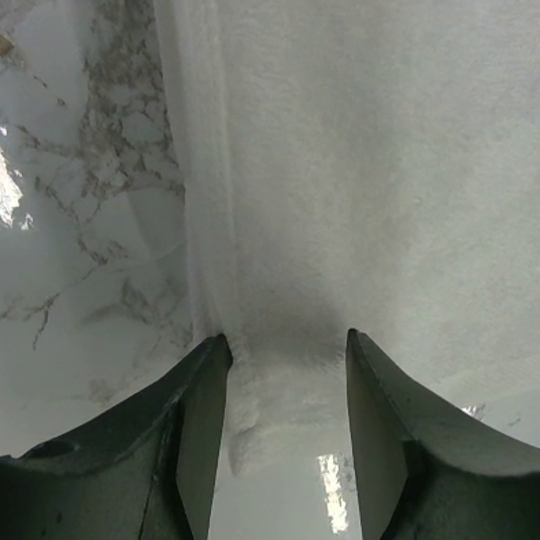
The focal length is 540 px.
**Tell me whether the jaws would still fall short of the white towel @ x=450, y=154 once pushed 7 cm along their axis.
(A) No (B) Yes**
(A) No

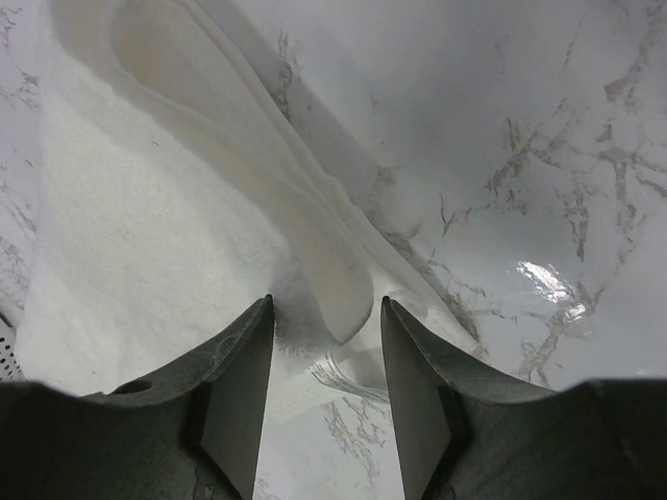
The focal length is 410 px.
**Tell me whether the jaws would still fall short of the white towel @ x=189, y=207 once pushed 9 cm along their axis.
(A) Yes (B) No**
(B) No

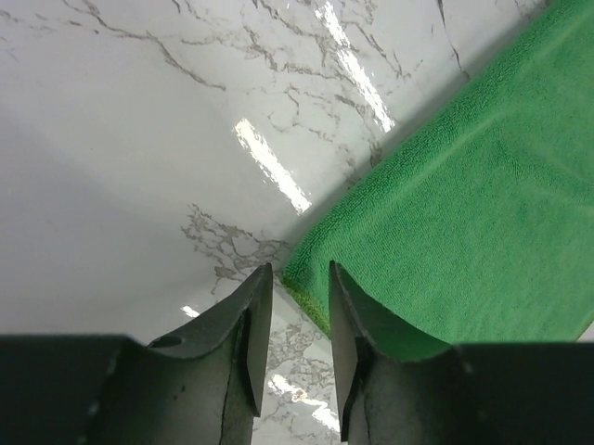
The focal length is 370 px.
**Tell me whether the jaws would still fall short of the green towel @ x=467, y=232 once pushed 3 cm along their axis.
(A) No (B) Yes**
(B) Yes

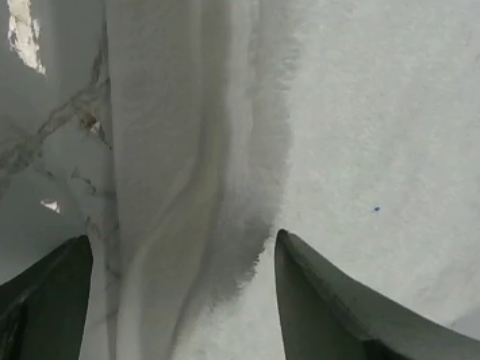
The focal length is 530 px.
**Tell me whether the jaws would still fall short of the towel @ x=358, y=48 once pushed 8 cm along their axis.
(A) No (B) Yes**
(A) No

